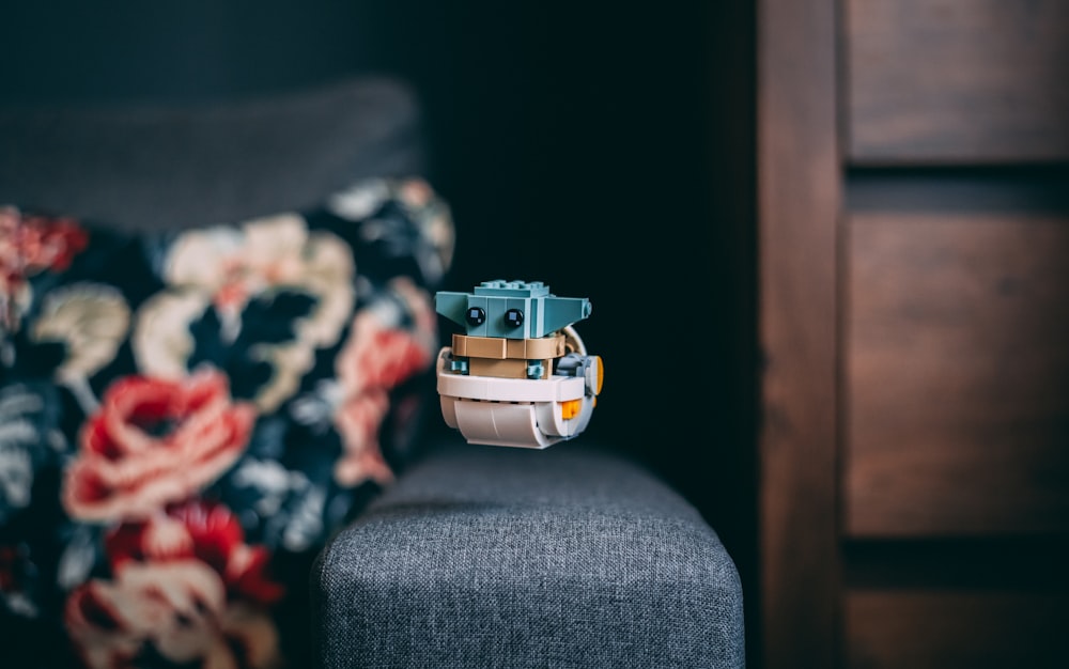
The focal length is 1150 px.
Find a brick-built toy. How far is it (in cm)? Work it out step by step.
Pixel: (515, 364)
Edges: (479, 285), (552, 444)
Size in the image = sqrt((552 - 479)**2 + (444 - 285)**2) = 175 px
True size ~ 7.2 cm
Depth = focal length * true size / size in the image = 1150 * 7.2 / 175 = 47.3 cm
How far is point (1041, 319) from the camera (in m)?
0.575
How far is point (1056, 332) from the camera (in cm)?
57.5
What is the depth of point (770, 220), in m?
0.578
